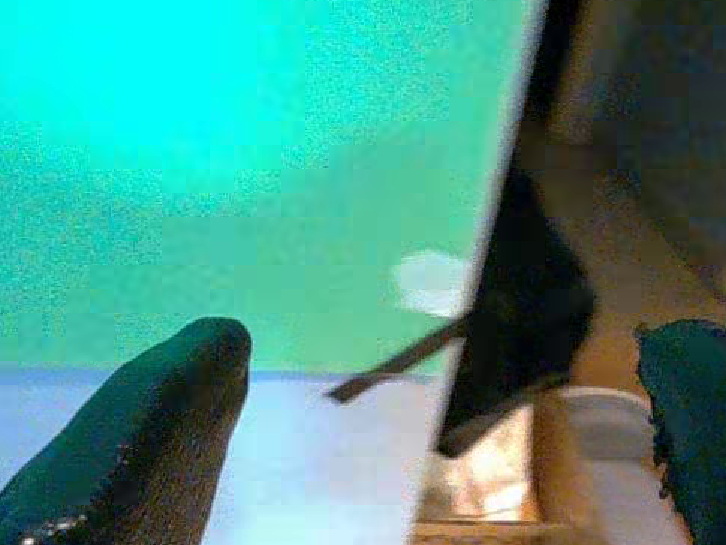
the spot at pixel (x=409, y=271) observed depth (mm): 336
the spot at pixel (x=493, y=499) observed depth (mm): 781
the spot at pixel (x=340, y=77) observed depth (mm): 269
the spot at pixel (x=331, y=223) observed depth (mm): 314
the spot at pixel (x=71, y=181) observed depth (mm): 296
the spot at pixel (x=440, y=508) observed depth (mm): 764
